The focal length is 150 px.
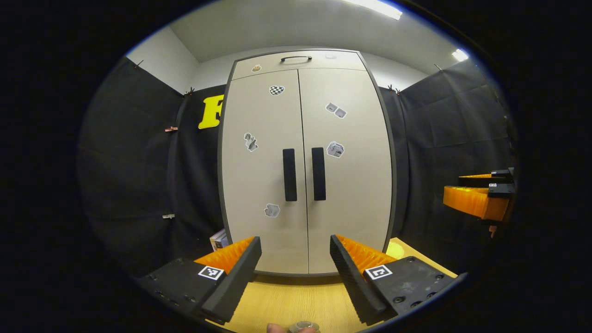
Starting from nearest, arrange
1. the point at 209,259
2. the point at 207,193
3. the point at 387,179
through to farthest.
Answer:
the point at 209,259
the point at 387,179
the point at 207,193

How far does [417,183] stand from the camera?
860mm

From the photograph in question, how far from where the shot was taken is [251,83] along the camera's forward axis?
0.42 metres

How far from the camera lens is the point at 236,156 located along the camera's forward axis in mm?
416

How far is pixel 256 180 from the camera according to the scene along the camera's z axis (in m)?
0.41

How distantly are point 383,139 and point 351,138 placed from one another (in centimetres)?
10.2

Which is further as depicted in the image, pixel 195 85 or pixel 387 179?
pixel 195 85

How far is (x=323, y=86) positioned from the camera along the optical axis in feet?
1.28

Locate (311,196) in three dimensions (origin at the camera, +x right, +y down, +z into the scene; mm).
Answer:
(44, 84, 387)

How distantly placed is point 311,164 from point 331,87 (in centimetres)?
28.5

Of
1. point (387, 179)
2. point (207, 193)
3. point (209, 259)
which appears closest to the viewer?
point (209, 259)

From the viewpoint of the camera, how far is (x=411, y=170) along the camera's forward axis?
0.93 metres

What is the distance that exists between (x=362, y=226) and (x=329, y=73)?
1.833 ft

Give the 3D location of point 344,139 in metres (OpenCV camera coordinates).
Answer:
(0.133, -0.089, 0.379)

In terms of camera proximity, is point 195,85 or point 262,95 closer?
point 262,95

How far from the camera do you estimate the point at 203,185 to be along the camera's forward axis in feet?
2.86

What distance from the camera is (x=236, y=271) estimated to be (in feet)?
0.24

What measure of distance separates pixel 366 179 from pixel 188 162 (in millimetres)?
1082

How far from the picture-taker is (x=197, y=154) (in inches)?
34.83

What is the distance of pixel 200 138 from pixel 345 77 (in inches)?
39.36

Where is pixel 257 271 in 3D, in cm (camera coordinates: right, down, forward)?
(-13.8, 42.7, 40.6)

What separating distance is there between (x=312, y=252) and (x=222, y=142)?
47.9 centimetres
